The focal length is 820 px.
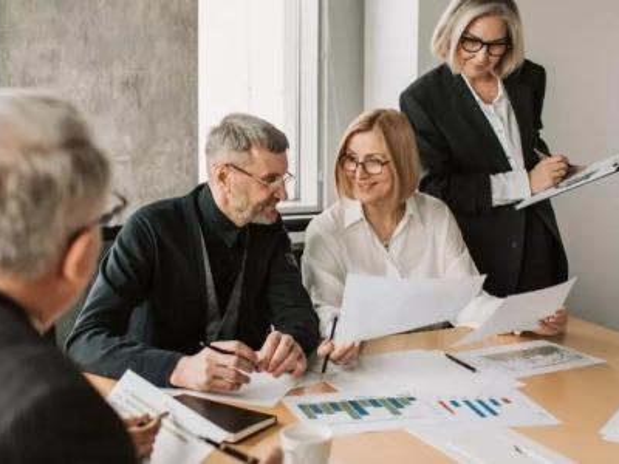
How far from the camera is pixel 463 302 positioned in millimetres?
1823

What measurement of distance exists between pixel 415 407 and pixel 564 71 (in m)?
2.26

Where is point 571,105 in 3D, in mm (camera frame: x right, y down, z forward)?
(1095, -527, 3415)

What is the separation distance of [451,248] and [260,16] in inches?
56.5

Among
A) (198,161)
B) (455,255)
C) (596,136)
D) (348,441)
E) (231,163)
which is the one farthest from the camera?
(596,136)

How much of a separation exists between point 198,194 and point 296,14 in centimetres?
154

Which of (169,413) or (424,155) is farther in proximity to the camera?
(424,155)

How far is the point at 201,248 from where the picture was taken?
1934 millimetres

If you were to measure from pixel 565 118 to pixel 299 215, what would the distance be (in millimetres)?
1193

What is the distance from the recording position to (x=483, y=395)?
5.16 feet

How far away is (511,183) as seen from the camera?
2428 millimetres

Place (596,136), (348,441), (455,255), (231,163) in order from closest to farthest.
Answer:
1. (348,441)
2. (231,163)
3. (455,255)
4. (596,136)

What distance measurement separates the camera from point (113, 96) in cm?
269

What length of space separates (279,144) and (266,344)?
52cm

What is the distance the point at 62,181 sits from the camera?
2.57 ft

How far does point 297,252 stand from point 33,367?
202 centimetres

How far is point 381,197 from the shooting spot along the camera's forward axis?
2257mm

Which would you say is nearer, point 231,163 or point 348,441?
point 348,441

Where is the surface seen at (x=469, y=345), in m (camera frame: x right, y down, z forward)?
(0.38, 0.27, 1.92)

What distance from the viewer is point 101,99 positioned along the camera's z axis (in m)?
2.67

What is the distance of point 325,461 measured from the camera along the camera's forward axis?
1169 mm

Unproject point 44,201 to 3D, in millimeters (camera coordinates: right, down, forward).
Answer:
(-254, -29, 779)

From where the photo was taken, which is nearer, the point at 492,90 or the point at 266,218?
the point at 266,218
